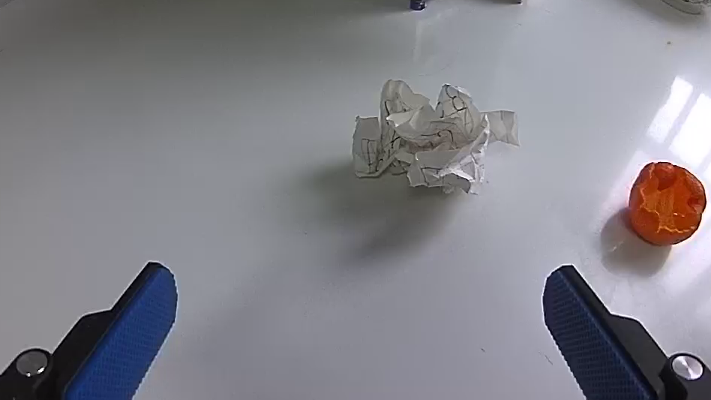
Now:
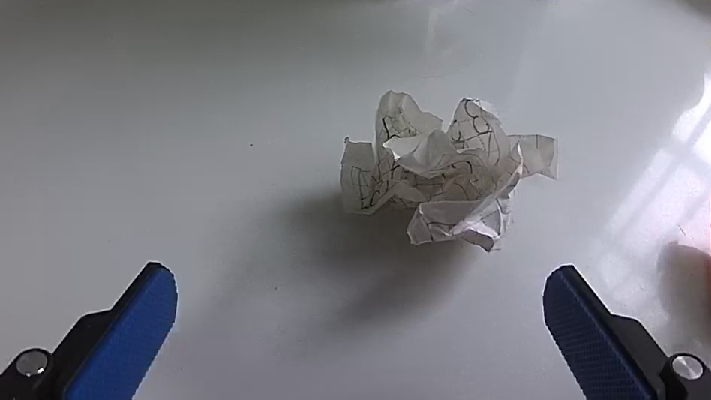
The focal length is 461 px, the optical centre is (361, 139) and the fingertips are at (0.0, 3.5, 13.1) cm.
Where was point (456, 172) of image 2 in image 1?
[440, 140]
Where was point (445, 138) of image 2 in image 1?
[432, 112]
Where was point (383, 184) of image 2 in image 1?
[385, 153]
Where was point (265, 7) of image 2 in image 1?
[277, 21]
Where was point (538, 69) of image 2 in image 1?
[509, 68]
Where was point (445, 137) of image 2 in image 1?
[433, 112]
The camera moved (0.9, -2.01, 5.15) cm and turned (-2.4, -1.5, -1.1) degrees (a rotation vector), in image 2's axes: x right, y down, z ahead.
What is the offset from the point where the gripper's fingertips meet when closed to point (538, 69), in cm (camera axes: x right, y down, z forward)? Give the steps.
Same point in image 1: (509, 68)
Lens distortion: small
Corrected for the turn = (509, 68) rotated by (2.4, 1.5, 1.1) degrees = (525, 50)
Shift in y = 50 − 69 = -19 px
Pixels from centre = 50 − 139 = -89 px
Depth = (focal length × move down − pixels from centre × move ahead) / shift = (461 × (-2.01) − (-89) × 5.15) / (-19) = (-926.61 − (-458.35)) / (-19) = -468.26 / (-19) = 24.6 cm
Right of the camera ≈ 10.1 cm
Down from the camera ≈ -4.0 cm
From the fingertips = (right, down, depth) − fingertips = (10.1, -4.0, 24.6) − (0.0, 3.5, 13.1) = (10.1, -7.5, 11.5) cm
Between the fingers? no
